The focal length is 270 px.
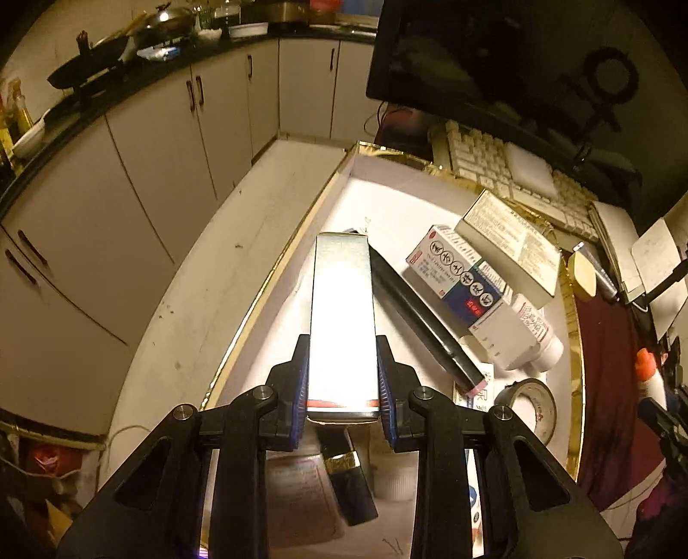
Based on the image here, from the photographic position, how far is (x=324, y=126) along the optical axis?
1.408 metres

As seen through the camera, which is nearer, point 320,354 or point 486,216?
point 320,354

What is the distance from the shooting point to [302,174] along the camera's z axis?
4.399 feet

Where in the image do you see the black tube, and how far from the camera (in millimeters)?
(419, 314), 148 millimeters

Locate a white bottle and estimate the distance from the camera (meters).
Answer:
(538, 331), 0.141 meters

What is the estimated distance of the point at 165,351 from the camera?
2.529ft

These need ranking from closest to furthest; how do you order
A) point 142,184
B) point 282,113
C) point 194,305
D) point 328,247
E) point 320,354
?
point 320,354 → point 328,247 → point 142,184 → point 194,305 → point 282,113

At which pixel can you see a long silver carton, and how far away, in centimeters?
(343,318), 11.2 centimeters

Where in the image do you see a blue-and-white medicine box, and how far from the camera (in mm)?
[456, 275], 159 mm

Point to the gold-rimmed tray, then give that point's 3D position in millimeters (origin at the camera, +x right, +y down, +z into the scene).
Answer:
(275, 275), at (-33, -3, 133)

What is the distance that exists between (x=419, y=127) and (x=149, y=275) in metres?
0.919

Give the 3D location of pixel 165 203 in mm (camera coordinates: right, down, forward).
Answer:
(-605, -272, 748)

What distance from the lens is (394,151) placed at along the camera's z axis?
21.7 centimetres

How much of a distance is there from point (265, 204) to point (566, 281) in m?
1.218

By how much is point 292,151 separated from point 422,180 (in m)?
1.454

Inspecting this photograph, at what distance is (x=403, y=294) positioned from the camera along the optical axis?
0.157 meters

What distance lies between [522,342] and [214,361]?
0.881m

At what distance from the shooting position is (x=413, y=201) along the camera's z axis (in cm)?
23.7

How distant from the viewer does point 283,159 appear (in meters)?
1.395

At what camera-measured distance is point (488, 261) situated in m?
0.172

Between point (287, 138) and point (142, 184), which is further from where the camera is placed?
point (287, 138)

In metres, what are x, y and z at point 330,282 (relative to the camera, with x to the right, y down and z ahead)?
(-0.005, 0.000, 0.123)
